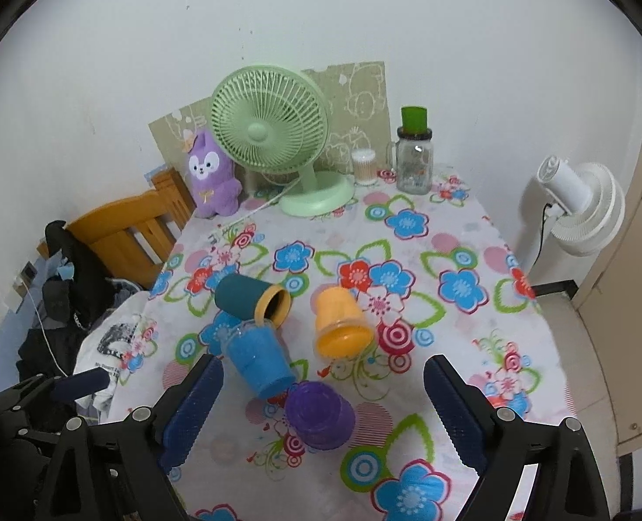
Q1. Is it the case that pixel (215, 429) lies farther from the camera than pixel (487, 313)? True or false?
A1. false

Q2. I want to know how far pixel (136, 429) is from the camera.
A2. 5.8 cm

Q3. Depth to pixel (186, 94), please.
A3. 50.0 cm

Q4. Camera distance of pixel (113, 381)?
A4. 43.0 cm

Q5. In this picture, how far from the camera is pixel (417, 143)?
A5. 46.6 cm

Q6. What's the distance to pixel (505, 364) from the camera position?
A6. 26.3 cm

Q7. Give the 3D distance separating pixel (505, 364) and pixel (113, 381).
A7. 74.4 cm

